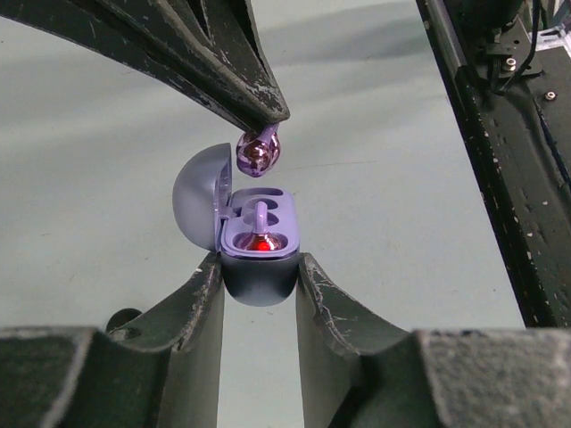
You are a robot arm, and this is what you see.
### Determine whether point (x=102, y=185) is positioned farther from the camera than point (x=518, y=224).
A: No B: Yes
B

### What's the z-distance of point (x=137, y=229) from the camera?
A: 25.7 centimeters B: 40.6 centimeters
B

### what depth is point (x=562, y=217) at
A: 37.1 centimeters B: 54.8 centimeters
A

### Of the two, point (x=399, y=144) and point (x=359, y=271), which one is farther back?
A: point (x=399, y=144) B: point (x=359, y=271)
A

